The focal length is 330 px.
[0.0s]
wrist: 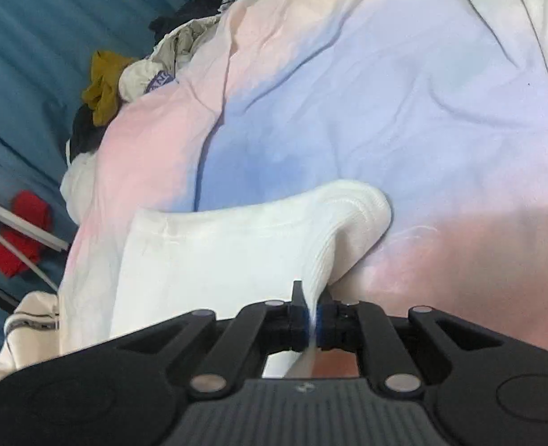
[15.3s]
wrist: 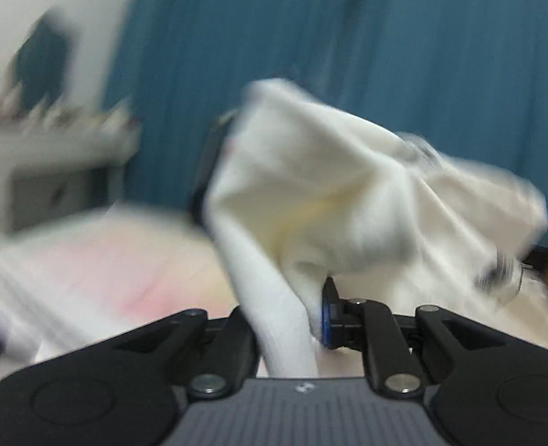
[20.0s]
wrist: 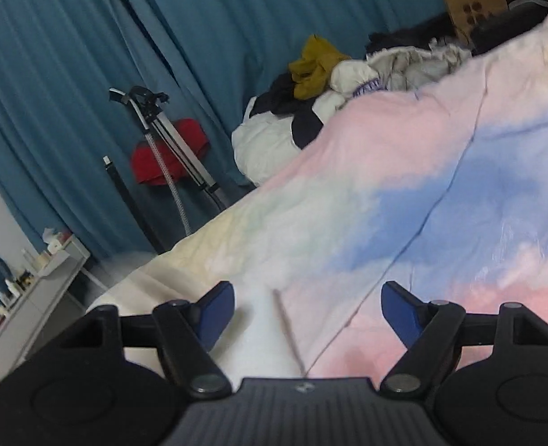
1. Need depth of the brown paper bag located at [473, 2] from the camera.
roughly 1.05 m
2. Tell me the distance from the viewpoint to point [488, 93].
roughly 0.42 m
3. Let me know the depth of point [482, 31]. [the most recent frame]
roughly 0.76 m
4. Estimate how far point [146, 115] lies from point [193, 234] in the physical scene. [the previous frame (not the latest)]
roughly 1.41 m
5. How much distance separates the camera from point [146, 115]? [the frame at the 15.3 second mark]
roughly 1.77 m
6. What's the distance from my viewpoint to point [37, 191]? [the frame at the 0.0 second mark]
roughly 1.44 m
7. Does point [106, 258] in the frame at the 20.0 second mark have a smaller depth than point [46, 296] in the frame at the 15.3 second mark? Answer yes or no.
no
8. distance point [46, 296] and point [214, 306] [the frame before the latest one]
roughly 0.24 m
